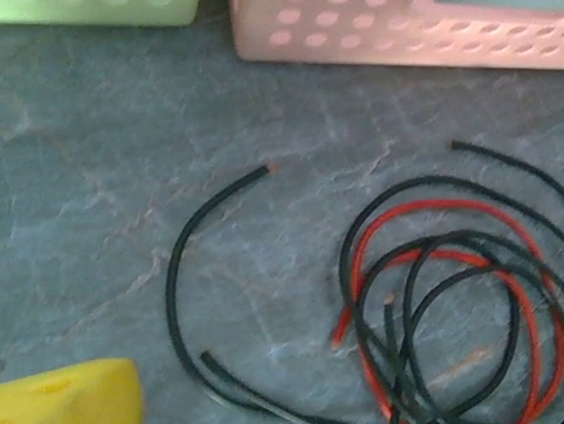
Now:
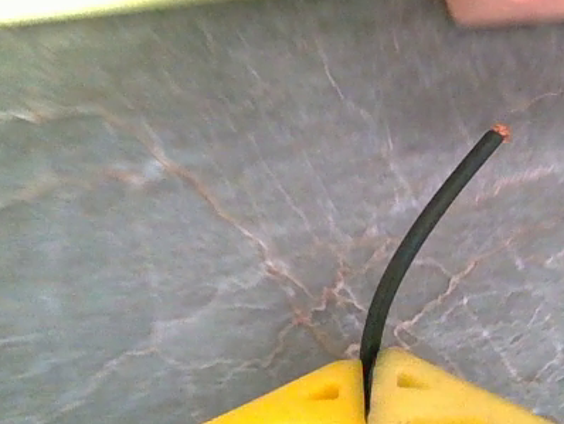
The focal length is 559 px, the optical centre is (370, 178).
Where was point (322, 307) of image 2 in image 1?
[136, 224]
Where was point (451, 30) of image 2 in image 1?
[238, 63]
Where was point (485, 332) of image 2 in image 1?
[246, 245]
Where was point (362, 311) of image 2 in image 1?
[164, 228]
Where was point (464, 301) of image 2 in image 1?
[233, 226]
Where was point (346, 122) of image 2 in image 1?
[162, 111]
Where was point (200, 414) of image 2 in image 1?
[41, 289]
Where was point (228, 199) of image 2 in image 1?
[74, 152]
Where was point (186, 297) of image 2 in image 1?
[37, 212]
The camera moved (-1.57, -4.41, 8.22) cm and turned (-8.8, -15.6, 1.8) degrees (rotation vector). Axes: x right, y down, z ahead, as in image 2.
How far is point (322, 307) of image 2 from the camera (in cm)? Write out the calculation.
Same point in image 1: (136, 224)
Lens distortion: small
With the camera's turn undone = (136, 224) rotated by (8.8, 15.6, -1.8) degrees = (301, 142)
Shift in y = 142 − 307 = -165 px
Pixels from centre = 142 − 178 = -36 px
Depth = (focal length × move down − pixels from centre × move ahead) ÷ shift = (559 × (-4.41) − (-36) × 8.22) ÷ (-165) = (-2465.19 − (-295.92)) ÷ (-165) = -2169.27 ÷ (-165) = 13.1 cm
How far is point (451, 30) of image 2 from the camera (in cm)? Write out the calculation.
Same point in image 1: (238, 63)
Lens distortion: small
With the camera's turn undone = (238, 63) rotated by (8.8, 15.6, -1.8) degrees = (386, -24)
Shift in x = 386 − 451 = -65 px
Pixels from centre = 386 − 370 = 16 px
Depth = (focal length × move right − pixels from centre × move ahead) ÷ shift = (559 × (-1.57) − 16 × 8.22) ÷ (-65) = (-877.63 − 131.52) ÷ (-65) = -1009.15 ÷ (-65) = 15.5 cm
